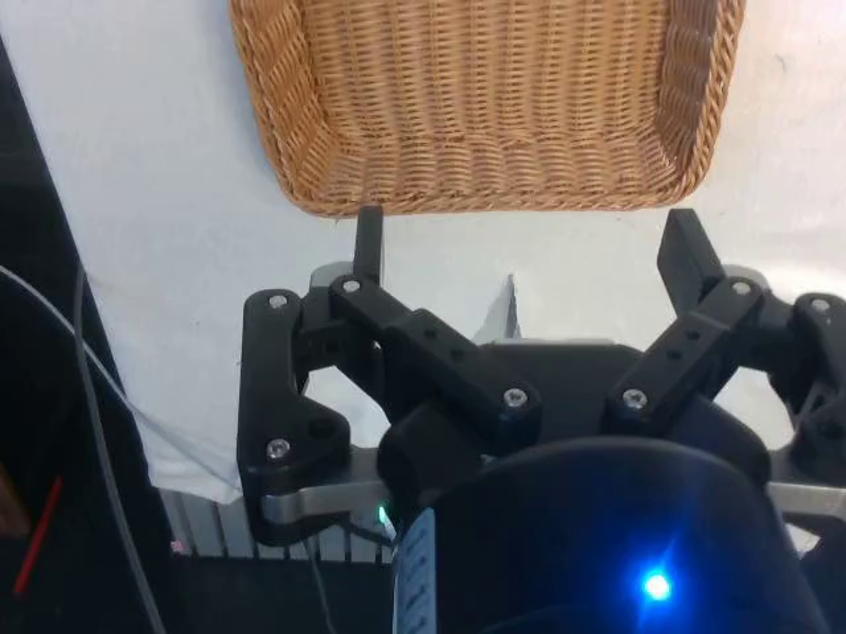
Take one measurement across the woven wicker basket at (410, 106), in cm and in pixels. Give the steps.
Physical span ≈ 29.7 cm
Edge pixels: (255, 108), (722, 108)
Span in the image = 722 - 255 = 467 px
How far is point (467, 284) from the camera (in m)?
0.70
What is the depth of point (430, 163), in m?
0.59
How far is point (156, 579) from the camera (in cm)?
108.0
